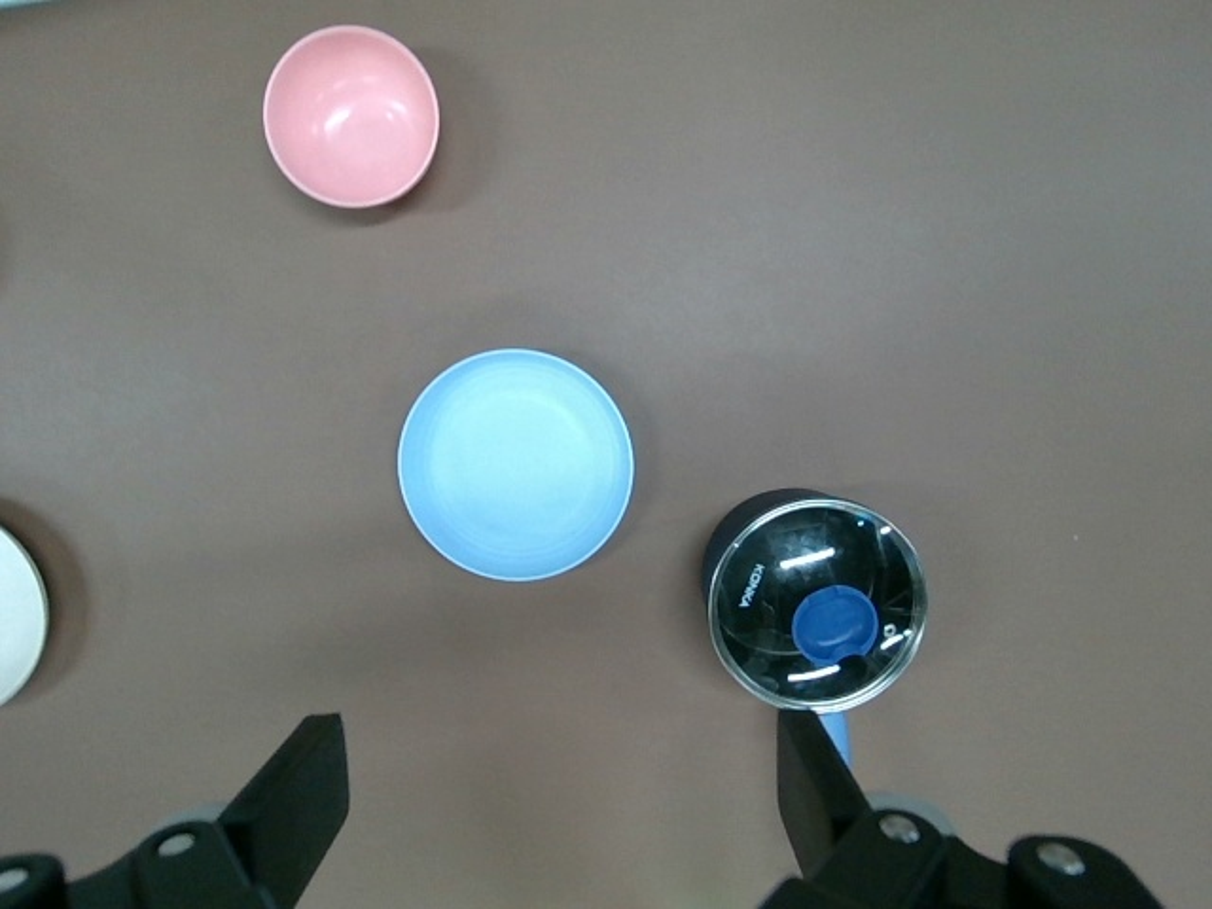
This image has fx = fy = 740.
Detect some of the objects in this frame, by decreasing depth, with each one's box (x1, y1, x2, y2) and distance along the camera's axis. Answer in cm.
1. light blue plate: [398, 348, 634, 581], 64.1 cm
2. white plate: [0, 528, 49, 704], 62.8 cm
3. pink bowl: [263, 25, 439, 208], 60.7 cm
4. black pot with lid: [703, 489, 926, 712], 53.2 cm

